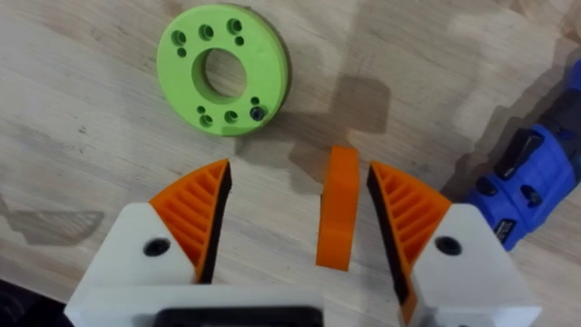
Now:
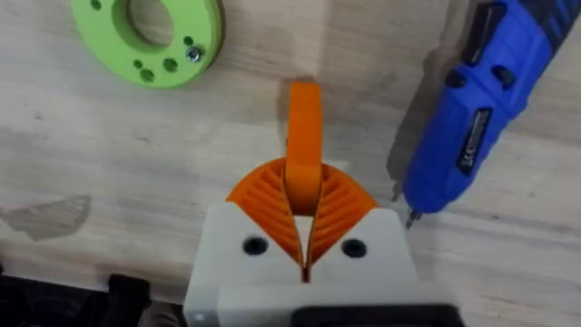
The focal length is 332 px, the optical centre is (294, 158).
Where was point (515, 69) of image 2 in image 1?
[542, 192]
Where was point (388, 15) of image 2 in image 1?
[435, 117]
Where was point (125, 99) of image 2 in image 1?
[173, 133]
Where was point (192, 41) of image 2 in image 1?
[258, 101]
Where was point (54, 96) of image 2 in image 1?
[105, 116]
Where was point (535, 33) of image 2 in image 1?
[564, 165]
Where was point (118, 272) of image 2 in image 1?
hidden
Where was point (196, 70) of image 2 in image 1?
[254, 126]
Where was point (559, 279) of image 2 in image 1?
out of view
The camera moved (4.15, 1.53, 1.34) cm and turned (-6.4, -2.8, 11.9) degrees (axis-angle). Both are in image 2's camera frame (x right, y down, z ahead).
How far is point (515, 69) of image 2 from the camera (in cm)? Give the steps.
Match in image 1: (542, 192)
Lens distortion: small
Without the rotation = (542, 192) rotated by (6.4, 2.8, -11.9) degrees = (567, 100)
Disparity in x = 567 - 515 = 52 px
Pixels from centre = 567 - 294 = 273 px
Depth = (focal length × move right - pixels from centre × move ahead) / disparity = (332 × 4.15 - 273 × 1.34) / 52 = (1377.8 - 365.82) / 52 = 1011.98 / 52 = 19.5 cm
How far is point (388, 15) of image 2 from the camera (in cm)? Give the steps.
Match in image 1: (435, 117)
Lens distortion: small
Without the rotation = (435, 117) rotated by (6.4, 2.8, -11.9) degrees = (442, 46)
Disparity in x = 442 - 388 = 54 px
Pixels from centre = 442 - 294 = 148 px
Depth = (focal length × move right - pixels from centre × move ahead) / disparity = (332 × 4.15 - 148 × 1.34) / 54 = (1377.8 - 198.32) / 54 = 1179.48 / 54 = 21.8 cm
